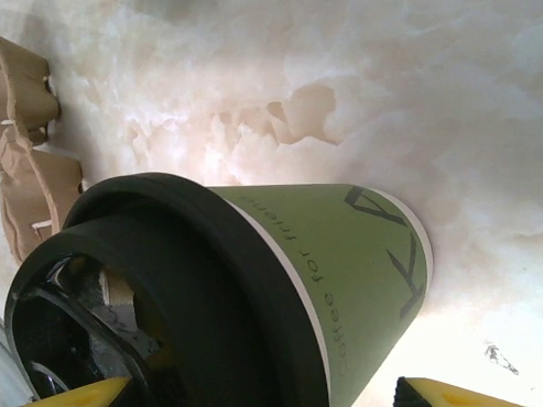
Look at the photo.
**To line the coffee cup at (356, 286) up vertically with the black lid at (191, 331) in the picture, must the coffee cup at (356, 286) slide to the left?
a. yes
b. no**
a. yes

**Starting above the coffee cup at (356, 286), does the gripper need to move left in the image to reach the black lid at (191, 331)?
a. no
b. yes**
b. yes

